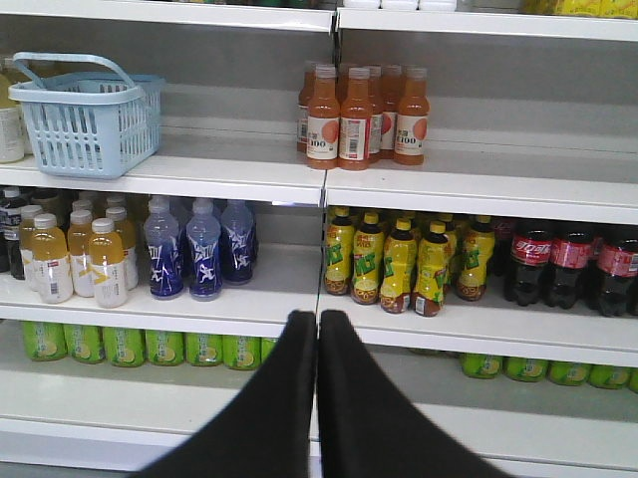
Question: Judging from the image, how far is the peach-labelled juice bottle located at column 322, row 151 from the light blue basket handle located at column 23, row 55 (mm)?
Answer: 534

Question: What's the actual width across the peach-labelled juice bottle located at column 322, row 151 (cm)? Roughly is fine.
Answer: 6

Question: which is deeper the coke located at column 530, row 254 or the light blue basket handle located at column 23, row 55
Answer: coke

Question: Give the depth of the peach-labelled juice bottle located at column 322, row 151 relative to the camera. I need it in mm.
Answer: 984

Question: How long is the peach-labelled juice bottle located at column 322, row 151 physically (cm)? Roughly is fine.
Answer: 20

